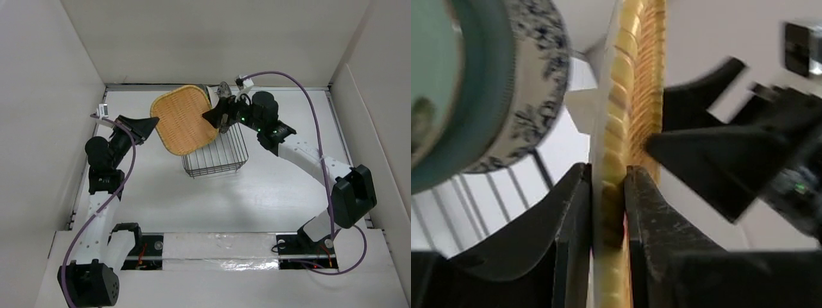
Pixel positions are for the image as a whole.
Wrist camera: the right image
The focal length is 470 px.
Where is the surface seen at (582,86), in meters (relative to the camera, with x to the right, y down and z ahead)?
(-0.073, -0.144, 0.980)

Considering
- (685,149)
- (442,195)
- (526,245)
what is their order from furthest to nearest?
(442,195) > (685,149) > (526,245)

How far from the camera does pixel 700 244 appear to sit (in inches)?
3.27

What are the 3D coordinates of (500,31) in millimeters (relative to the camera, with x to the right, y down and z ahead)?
(-93, -99, 372)

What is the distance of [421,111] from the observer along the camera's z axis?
0.349 meters

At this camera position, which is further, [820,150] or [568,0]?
[568,0]

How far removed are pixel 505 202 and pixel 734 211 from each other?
0.373 metres

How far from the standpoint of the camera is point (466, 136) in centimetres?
36.6

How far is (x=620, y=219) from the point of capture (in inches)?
5.43

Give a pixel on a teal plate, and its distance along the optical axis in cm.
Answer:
[486, 56], 37.2 cm

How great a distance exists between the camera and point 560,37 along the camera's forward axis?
0.454 m

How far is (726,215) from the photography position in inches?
12.15

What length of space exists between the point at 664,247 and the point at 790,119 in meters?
0.248

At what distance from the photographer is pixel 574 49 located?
1.062 metres

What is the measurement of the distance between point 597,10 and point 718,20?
10.02 inches

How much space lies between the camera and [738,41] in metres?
0.931

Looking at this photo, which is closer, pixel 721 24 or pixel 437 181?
pixel 437 181

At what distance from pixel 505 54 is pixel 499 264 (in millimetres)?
320

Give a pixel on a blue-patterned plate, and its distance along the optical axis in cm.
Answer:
[534, 48], 47.2 cm
